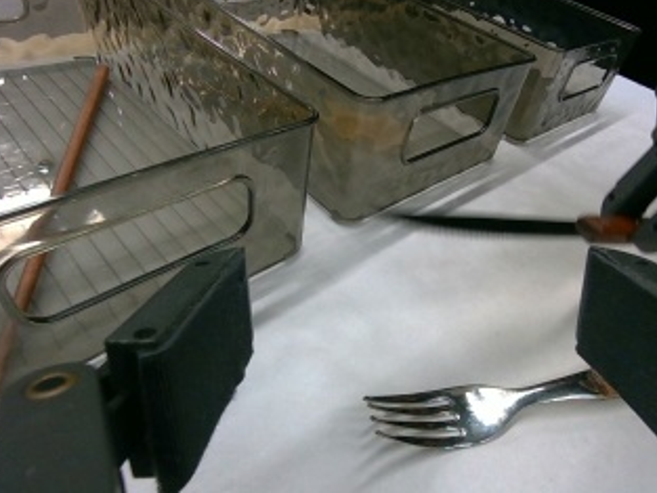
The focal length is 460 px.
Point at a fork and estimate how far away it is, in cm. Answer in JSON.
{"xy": [450, 418], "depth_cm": 18.0}
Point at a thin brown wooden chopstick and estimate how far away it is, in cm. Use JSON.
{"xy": [66, 173], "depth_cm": 23.2}
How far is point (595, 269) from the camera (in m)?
0.088
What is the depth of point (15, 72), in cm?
30.8
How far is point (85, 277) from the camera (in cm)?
19.4
